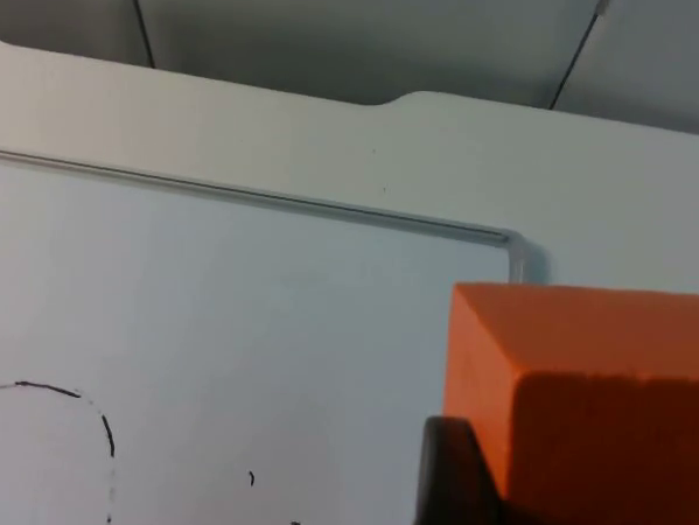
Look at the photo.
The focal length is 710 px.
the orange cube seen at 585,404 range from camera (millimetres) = 90
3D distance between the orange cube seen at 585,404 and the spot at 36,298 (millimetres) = 504
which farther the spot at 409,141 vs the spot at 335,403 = spot at 409,141
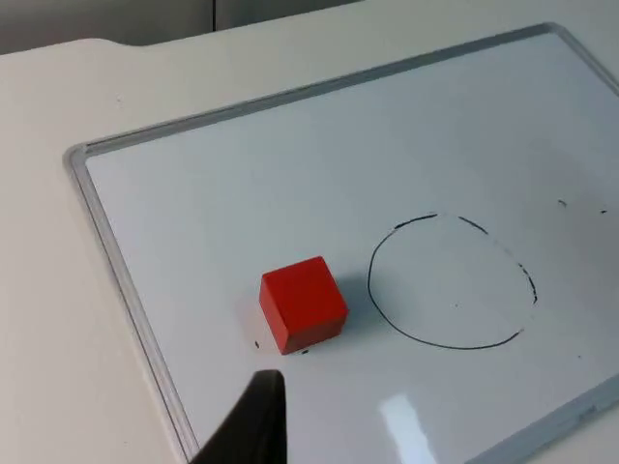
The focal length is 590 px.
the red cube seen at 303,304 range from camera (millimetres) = 422
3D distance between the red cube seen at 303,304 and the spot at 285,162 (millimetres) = 178
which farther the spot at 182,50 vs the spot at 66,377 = spot at 182,50
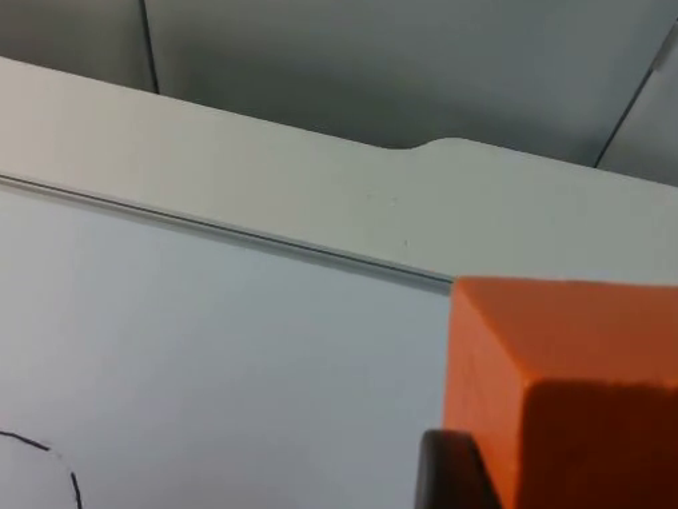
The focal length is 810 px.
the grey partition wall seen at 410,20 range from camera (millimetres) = 617
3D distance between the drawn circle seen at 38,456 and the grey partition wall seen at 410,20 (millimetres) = 399
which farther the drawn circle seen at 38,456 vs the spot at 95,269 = spot at 95,269
